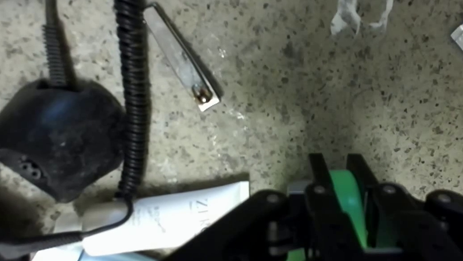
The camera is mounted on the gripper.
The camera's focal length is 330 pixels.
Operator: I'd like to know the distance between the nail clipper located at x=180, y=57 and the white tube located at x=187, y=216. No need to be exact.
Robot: 0.09 meters.
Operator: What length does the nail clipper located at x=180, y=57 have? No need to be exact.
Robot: 0.06 meters.
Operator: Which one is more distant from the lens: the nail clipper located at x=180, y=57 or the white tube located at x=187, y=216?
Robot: The white tube.
